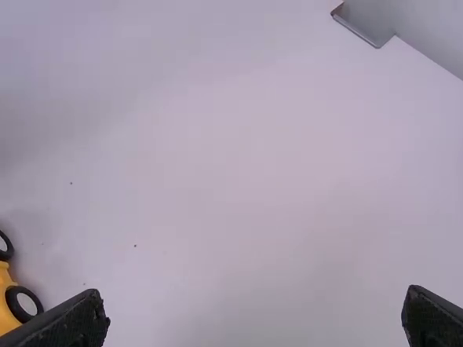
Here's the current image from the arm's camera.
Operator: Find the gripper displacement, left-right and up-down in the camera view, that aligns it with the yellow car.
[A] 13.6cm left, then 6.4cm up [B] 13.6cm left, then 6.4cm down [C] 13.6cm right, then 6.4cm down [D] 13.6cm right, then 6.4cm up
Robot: B
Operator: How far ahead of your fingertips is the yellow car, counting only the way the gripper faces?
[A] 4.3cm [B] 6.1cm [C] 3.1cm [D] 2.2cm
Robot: B
